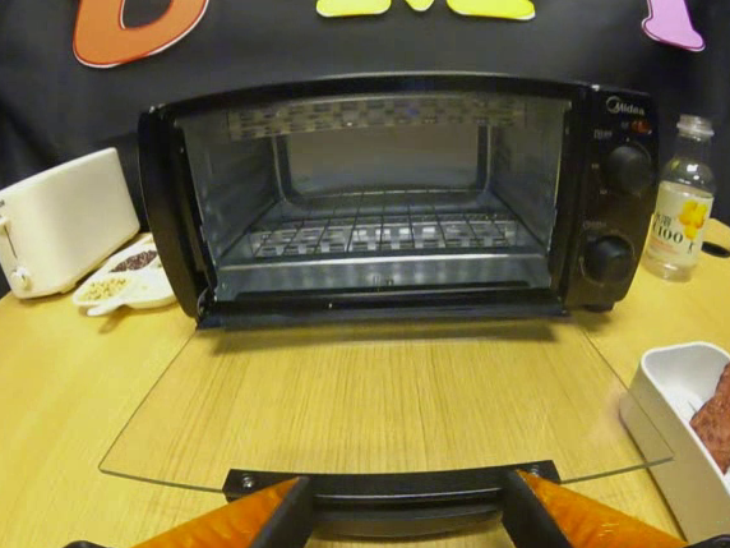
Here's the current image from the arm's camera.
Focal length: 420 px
need distance the surface at (x=671, y=441) to the surface at (x=185, y=501)
In meters, please. I'd say 0.245 metres.
What's the distance to the surface at (x=671, y=441) from the camera position in meters? About 0.137 metres.
Looking at this photo, would you say the surface at (x=301, y=155) is nearer to the camera than the surface at (x=185, y=501)? Write 1 for yes and 0 for no. 0
I'd like the distance from the camera to the surface at (x=463, y=546). In meters, please. Roughly 0.133 metres from the viewpoint.
What is the direct line distance between the surface at (x=301, y=155) and the surface at (x=289, y=262) in meters? Close to 0.210 metres.
